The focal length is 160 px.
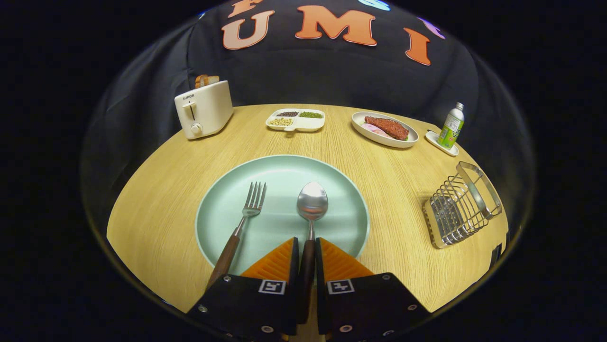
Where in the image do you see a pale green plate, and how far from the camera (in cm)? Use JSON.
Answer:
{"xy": [332, 180], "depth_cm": 21.6}

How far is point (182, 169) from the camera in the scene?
25.2cm

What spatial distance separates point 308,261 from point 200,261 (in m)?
0.135

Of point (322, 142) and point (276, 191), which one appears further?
point (322, 142)

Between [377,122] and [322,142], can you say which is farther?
[377,122]

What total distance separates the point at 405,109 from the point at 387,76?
20.1 cm

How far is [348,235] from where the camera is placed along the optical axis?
158 mm

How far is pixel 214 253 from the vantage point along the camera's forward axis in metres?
0.126

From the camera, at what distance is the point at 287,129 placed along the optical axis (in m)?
0.328

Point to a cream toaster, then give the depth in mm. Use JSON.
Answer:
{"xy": [204, 111], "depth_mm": 296}

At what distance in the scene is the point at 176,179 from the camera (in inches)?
8.97

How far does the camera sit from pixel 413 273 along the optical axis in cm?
11.6

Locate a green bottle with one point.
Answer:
(450, 127)

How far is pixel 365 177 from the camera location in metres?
0.246

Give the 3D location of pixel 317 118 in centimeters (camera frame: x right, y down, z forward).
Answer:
(3.0, -19.0, 41.0)

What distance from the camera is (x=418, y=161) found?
0.291 meters

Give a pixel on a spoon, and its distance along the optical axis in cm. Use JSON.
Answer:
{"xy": [312, 203], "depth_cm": 18.5}

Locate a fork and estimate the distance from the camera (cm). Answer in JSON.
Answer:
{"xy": [246, 213], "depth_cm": 17.3}

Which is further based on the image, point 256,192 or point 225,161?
point 225,161

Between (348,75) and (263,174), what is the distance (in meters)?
0.587

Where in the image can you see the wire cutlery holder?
[462, 204]

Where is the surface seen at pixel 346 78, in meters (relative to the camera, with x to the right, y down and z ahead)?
(0.162, -0.467, 0.499)

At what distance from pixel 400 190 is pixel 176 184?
1.335 feet
